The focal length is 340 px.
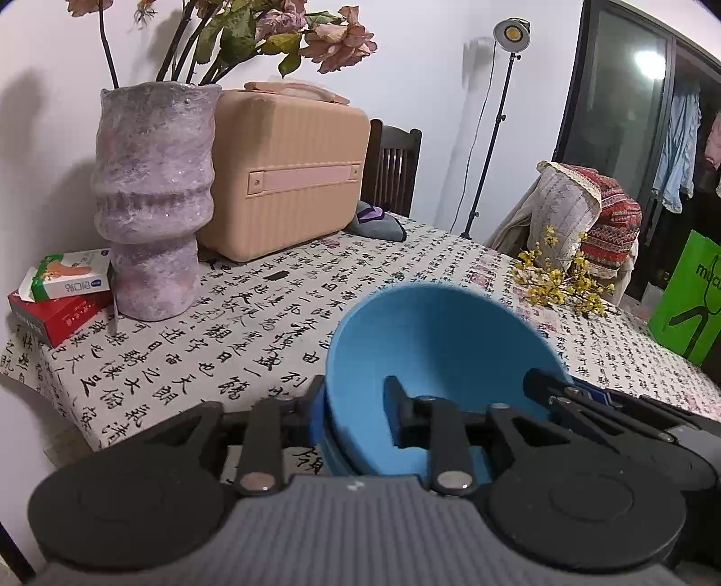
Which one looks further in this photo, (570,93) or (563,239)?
(570,93)

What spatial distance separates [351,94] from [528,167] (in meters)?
1.39

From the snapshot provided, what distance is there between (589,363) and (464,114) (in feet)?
5.79

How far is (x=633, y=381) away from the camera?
40.3cm

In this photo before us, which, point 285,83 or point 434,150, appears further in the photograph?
point 434,150

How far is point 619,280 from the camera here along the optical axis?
1066mm

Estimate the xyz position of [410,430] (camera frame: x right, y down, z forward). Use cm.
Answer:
(1.6, 4.1, 10.0)

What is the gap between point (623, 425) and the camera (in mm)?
102

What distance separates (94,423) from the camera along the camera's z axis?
0.20 metres

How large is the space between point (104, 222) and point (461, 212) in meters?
1.90

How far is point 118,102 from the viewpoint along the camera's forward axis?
0.655 feet

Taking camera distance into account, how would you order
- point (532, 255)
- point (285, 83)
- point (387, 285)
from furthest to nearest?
point (532, 255), point (387, 285), point (285, 83)

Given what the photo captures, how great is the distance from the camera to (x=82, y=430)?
200 mm

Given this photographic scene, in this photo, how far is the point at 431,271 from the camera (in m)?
0.59

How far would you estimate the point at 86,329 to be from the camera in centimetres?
28.7

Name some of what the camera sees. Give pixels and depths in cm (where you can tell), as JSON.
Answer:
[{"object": "green bag", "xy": [690, 298]}, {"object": "beige case", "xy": [284, 171], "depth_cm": 43.9}, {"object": "blue bowl", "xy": [433, 343], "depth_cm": 23.5}]

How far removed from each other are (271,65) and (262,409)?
64.1cm

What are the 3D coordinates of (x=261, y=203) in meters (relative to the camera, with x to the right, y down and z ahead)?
(-0.131, -0.129, 0.429)
